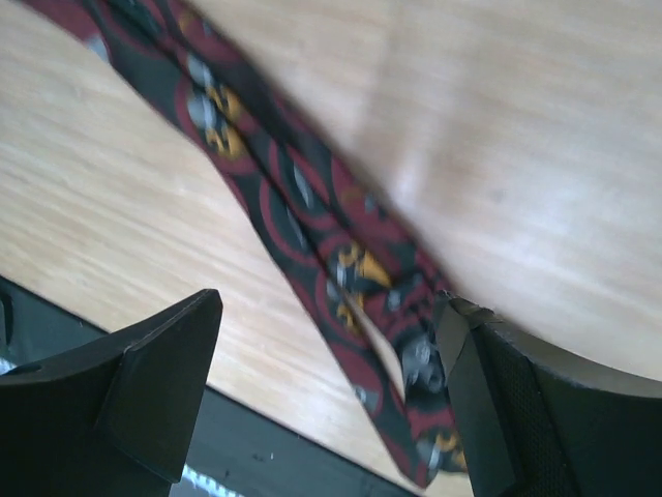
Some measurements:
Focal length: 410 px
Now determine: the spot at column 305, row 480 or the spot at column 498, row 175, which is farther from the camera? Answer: The spot at column 305, row 480.
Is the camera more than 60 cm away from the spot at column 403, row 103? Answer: No.
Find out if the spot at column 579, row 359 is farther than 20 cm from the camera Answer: No.
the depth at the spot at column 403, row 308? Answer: Approximately 26.8 cm.
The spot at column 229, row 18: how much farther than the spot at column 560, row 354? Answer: Approximately 15.5 cm.
